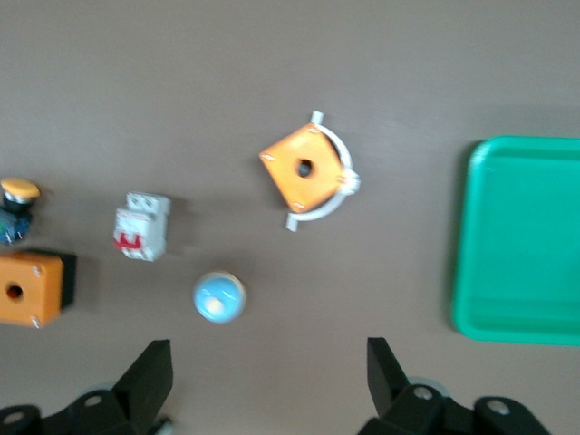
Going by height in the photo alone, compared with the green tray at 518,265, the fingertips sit lower.
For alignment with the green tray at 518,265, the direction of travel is right.
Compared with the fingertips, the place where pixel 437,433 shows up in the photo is lower.
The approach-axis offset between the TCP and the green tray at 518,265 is 12 inches.
